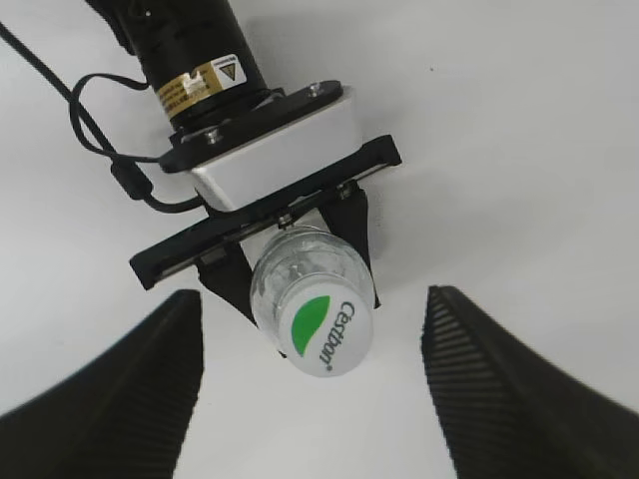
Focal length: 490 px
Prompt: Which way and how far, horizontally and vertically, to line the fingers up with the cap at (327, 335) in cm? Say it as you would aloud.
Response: right: zero centimetres, then down: two centimetres

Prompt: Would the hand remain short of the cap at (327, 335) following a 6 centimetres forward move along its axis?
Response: nope

